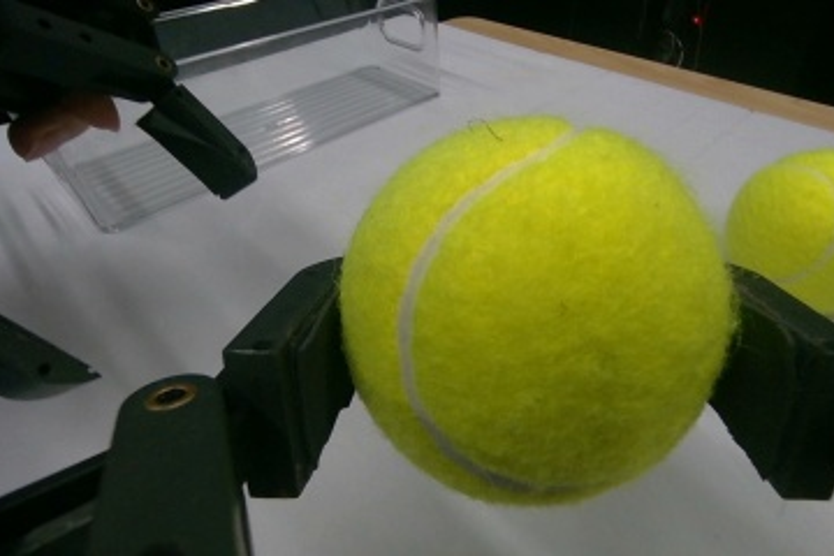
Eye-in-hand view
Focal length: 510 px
- the tennis ball @ (538,306), width
Use cm. Number only.
= 4.7
- depth of the tennis ball @ (538,306)
Use cm. Number only.
= 5.2
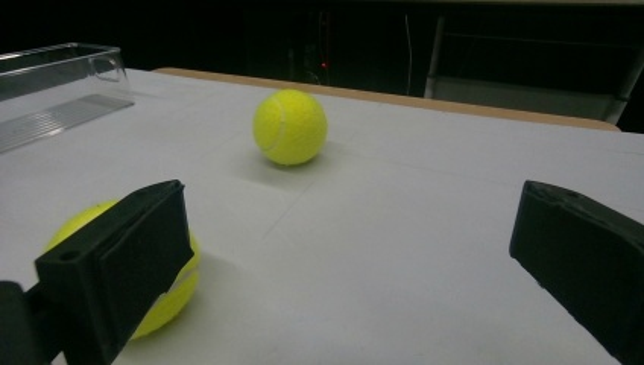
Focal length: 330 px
- depth of the tennis ball @ (289,120)
Use cm. Number only.
= 26.4
